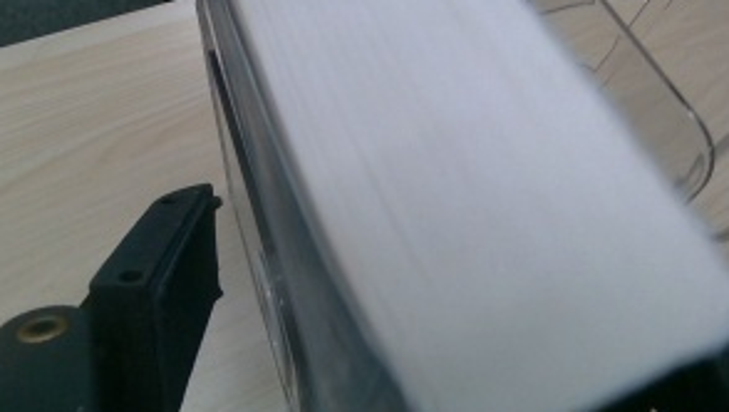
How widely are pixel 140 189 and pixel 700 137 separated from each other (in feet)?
0.891

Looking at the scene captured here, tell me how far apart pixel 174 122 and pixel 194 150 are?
2.5 cm

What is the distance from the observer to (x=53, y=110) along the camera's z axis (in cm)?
31.8

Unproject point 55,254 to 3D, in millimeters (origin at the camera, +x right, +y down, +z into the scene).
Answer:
(-168, 27, 277)

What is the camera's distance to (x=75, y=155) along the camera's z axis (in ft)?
1.007

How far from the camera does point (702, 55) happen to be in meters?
0.450

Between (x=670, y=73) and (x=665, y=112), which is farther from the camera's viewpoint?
(x=670, y=73)

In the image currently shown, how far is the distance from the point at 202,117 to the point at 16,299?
149 millimetres

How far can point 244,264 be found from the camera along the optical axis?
29.6 cm

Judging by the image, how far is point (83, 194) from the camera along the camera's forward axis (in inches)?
11.67

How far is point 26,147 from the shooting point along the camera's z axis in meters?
0.303

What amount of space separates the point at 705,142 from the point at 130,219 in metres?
0.272

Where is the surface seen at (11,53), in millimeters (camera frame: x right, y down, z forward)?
(-235, -102, 332)

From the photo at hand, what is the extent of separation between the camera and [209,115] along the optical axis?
0.338m

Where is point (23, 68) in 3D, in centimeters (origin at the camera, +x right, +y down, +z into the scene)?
(-22.4, -9.0, 32.8)

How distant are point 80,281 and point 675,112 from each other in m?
0.283

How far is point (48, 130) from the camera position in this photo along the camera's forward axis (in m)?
0.311

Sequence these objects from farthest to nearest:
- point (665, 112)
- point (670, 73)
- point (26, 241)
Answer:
point (670, 73) > point (26, 241) > point (665, 112)

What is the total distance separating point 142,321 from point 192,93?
299 millimetres

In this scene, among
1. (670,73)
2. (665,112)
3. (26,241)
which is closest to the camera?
(665,112)

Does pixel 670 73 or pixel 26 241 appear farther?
pixel 670 73

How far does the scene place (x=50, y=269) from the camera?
0.273 metres
